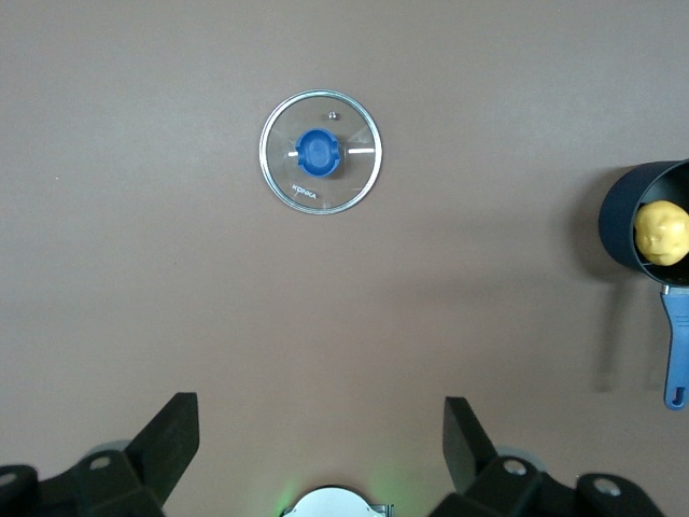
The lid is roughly 17.4 cm across.
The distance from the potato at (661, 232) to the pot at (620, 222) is 4.8 cm.
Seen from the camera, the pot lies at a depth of 55.5 cm.
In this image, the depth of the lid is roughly 54.5 cm.
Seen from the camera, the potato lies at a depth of 53.9 cm.
